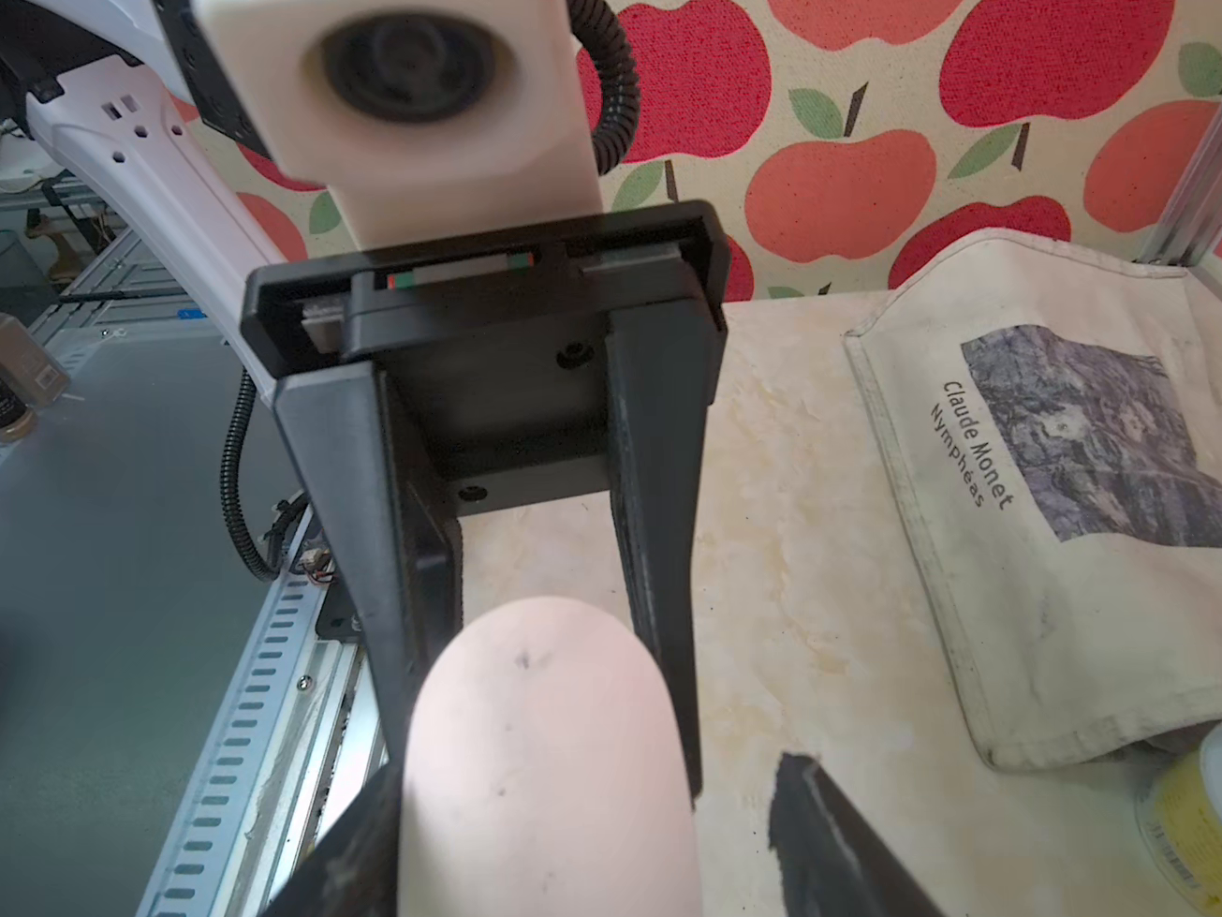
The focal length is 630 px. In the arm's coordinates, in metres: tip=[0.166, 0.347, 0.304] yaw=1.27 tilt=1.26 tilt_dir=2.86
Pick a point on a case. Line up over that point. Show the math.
Case: at (547, 802)
Going straight down, the gripper lands at: (593, 797)
Error right in the picture: about -0.006 m
Error up in the picture: about -0.005 m
Picture right, in the arm's axes = (cos(yaw), sin(yaw)) = (cos(1.27), sin(1.27)) = (0.296, 0.955)
Picture up, in the arm's axes = (-sin(yaw), cos(yaw)) = (-0.955, 0.296)
Move = error right * picture right + error up * picture up = -0.006 * (0.296, 0.955) + (-0.005) * (-0.955, 0.296) = (0.003, -0.007) m
Target = tip + move = (0.166, 0.347) + (0.003, -0.007) = (0.169, 0.340) m
Distance to move = sqrt(0.003^2 + (-0.007)^2) = 0.008 m
Lined up already (within 0.02 m)? 0.008 < 0.02, so yes
